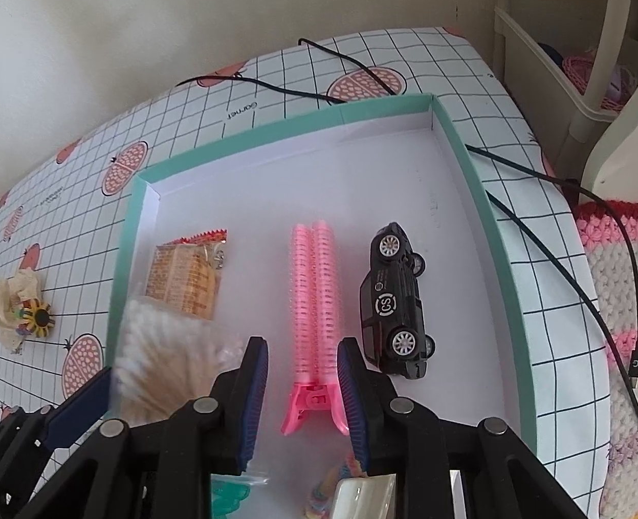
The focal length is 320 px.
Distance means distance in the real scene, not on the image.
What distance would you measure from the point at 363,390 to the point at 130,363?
0.370 ft

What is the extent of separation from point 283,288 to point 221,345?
54 mm

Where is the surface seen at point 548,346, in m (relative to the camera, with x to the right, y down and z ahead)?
(0.127, 0.046, 0.134)

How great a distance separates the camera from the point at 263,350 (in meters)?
0.113

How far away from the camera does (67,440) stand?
93 mm

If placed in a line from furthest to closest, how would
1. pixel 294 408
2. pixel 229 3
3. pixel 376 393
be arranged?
pixel 229 3 → pixel 294 408 → pixel 376 393

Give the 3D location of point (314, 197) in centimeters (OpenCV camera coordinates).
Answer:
(-0.3, -4.0, 19.8)

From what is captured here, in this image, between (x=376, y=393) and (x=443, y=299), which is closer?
(x=376, y=393)

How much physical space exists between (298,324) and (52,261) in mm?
315

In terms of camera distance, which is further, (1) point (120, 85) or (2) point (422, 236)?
(1) point (120, 85)

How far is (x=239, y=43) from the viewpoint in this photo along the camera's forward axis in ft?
1.119

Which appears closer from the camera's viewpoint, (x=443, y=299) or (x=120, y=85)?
(x=443, y=299)

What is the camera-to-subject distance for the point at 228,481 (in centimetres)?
13.2

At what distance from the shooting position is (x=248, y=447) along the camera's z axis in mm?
72

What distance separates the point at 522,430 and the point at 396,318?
8.4 centimetres

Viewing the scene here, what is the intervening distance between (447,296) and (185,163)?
20.3 centimetres

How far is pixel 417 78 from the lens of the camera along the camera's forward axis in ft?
0.759

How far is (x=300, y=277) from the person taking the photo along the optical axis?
0.504 feet

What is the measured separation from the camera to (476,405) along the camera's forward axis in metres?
0.132

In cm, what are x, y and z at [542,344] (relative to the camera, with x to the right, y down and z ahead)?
(12.3, 4.5, 13.6)

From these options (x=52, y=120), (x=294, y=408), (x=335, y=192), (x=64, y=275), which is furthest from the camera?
(x=52, y=120)

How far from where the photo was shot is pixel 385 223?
18.0cm

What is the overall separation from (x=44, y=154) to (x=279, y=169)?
1.986 ft
